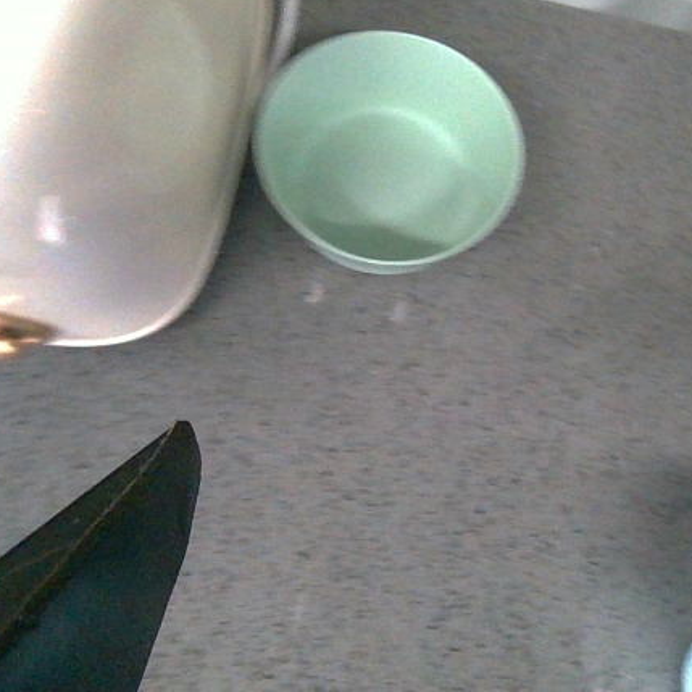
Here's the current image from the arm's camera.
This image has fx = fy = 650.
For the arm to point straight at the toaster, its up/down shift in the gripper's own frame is forty-three millimetres up.
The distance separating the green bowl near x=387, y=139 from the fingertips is two hundred sixty-seven millimetres.
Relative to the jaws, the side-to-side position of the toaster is ninety-one millimetres left.
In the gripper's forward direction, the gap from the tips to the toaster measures ninety-eight millimetres.
